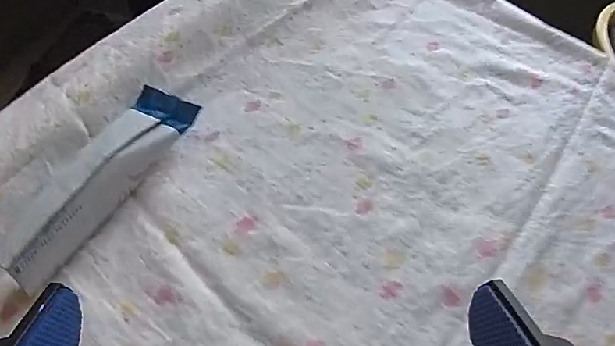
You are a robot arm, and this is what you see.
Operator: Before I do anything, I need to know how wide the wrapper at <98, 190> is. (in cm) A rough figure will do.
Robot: 3 cm
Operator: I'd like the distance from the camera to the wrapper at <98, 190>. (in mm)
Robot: 210 mm
